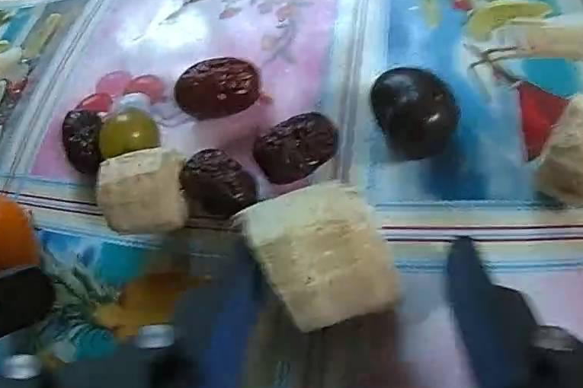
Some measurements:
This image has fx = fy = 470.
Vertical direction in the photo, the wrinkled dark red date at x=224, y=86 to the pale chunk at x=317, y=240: down.
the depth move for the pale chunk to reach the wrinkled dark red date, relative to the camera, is farther
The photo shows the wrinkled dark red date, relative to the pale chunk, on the left.
